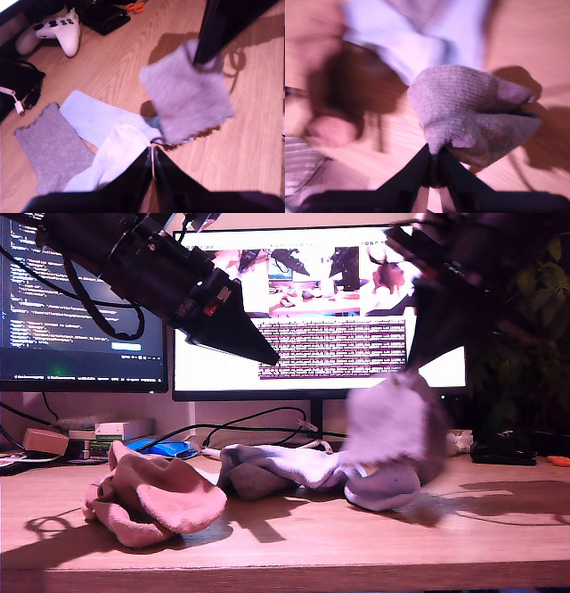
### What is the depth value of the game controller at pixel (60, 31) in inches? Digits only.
17.3

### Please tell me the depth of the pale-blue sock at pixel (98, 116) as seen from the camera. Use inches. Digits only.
12.9

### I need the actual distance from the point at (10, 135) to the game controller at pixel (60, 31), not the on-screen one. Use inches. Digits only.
9.5

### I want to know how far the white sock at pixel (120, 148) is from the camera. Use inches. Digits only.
10.1

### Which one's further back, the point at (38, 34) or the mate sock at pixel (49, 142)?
point at (38, 34)

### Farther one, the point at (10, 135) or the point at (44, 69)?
point at (44, 69)

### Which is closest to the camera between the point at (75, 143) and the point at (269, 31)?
point at (75, 143)

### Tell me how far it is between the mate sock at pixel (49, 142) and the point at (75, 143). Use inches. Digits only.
1.8

